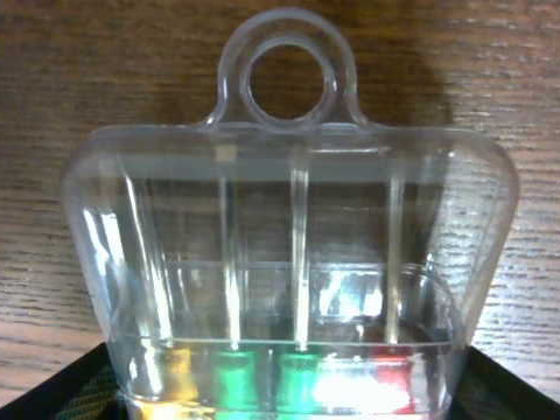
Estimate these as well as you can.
Question: What distance is the surface at <494, 168> from the camera at, in centimetres? No need to be exact.
Answer: 7 cm.

Question: How far is the surface at <140, 232> located from the surface at <26, 286>, in centimetres? No need to be exact.
Answer: 4 cm.

Question: How far does the surface at <35, 113> lie from the point of view of this shot, in centimetres? No need to be exact.
Answer: 7 cm.

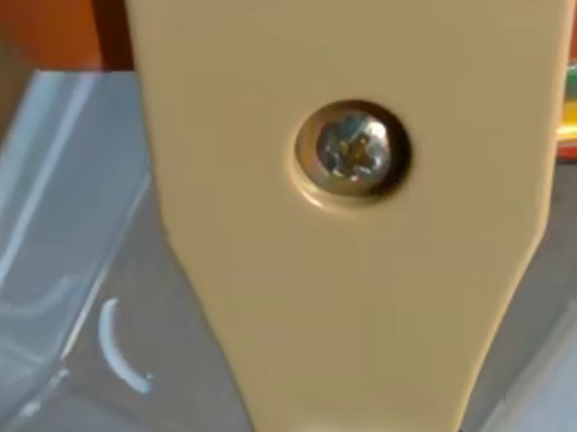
Question: What distance is the scraper located at <353, 143> from the camera at, in centimetres? No need to be exact.
Answer: 6 cm.

Question: How far is the surface at <145, 361> located from the scraper located at <353, 143>, in centimetres? No need to be exact.
Answer: 24 cm.

Question: How far does the surface at <177, 364> lie from the point of view of this shot, in centimetres? No need to be exact.
Answer: 28 cm.

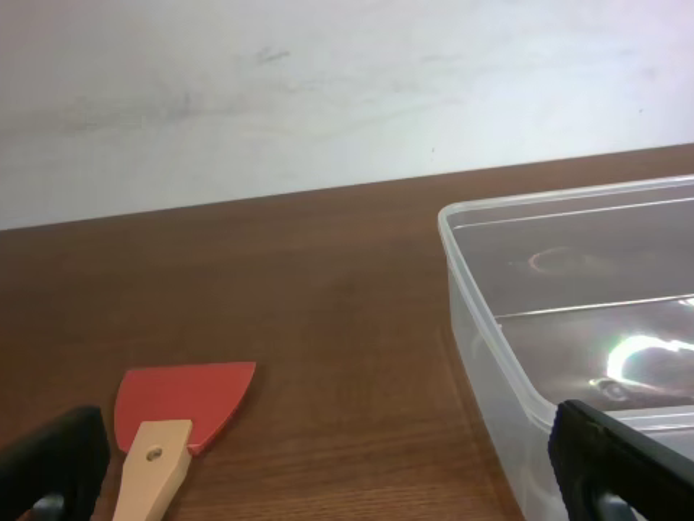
Question: What distance is the scraper located at <181, 408> from the camera at, in centimetres? No need to be exact.
Answer: 30 cm.

Question: How far is the scraper located at <181, 408> located from the surface at <84, 374>, in centimetres? No need to be exact.
Answer: 11 cm.

Question: How far does the surface at <470, 23> lie from the point of view of this shot, in centimetres? No need to be exact.
Answer: 54 cm.

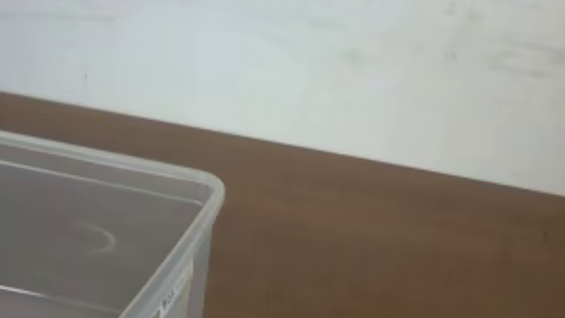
Question: What distance is the surface at <191, 178> from the camera at, in centimetres? No need to be exact.
Answer: 33 cm.

Question: How far is the surface at <295, 87> located from the surface at <191, 178>, in centimetres? No need to be exact.
Answer: 31 cm.

Question: How far does the surface at <282, 205> lie from the point of view of this shot, in centimetres? No need to be exact.
Answer: 52 cm.

